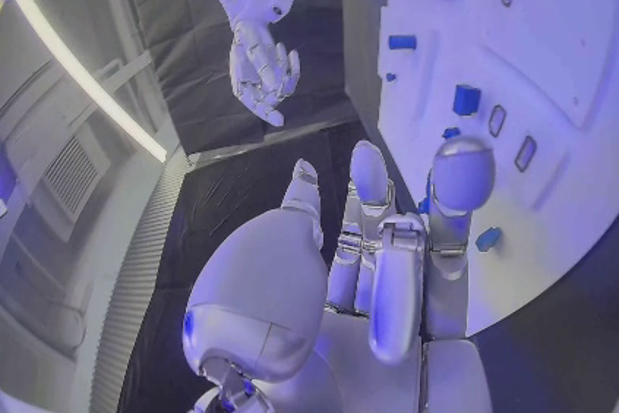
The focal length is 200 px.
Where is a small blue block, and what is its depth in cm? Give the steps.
Position in the image: (467, 100)
Endpoints: (464, 114), (469, 85)
Apparent span = sqrt((469 - 464)^2 + (114 - 85)^2) = 29 px
Physical span ≈ 2.2 cm
Depth = focal length * physical span / apparent span = 200 * 2.2 / 29 = 15.2 cm
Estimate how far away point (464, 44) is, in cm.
14.4
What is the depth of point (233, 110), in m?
1.240
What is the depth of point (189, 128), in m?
1.257
